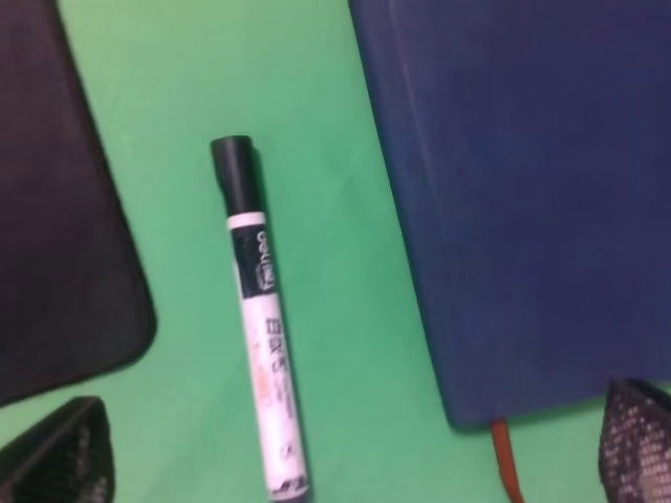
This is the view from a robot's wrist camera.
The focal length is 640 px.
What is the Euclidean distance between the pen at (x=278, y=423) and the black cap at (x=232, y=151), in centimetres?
Approximately 10.7 cm
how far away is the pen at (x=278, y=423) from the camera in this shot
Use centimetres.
Approximately 24.2 cm
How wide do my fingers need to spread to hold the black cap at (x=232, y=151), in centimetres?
Approximately 1.5 cm
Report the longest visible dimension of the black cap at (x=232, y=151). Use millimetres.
Approximately 31 mm
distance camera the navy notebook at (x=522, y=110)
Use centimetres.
Approximately 25.6 cm
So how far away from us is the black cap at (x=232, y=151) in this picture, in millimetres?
Approximately 252 mm
